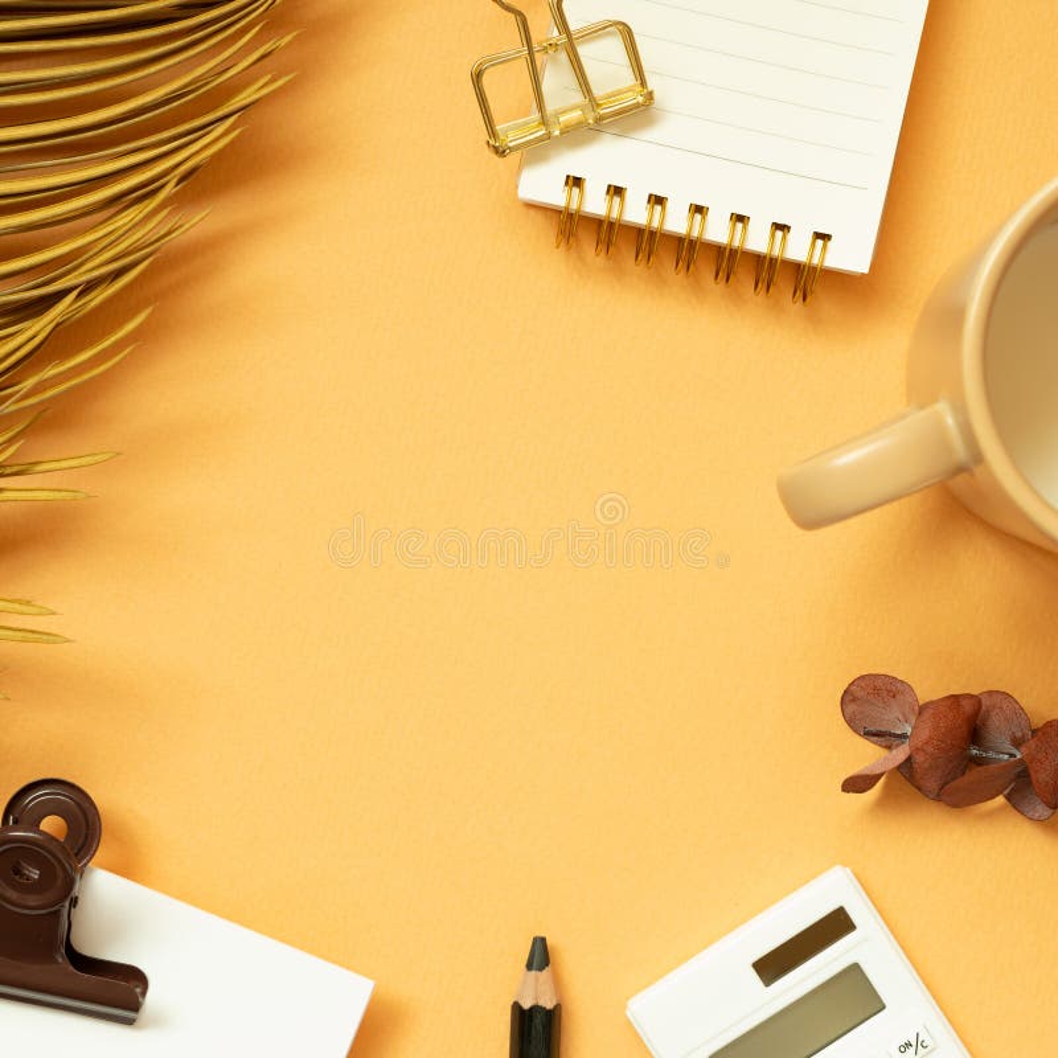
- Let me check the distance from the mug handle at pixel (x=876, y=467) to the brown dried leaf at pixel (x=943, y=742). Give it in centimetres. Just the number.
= 7.3
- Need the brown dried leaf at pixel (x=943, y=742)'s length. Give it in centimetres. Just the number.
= 2.1
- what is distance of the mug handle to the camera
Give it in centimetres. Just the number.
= 33.5
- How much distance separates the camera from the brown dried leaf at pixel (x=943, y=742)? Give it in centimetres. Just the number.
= 37.9
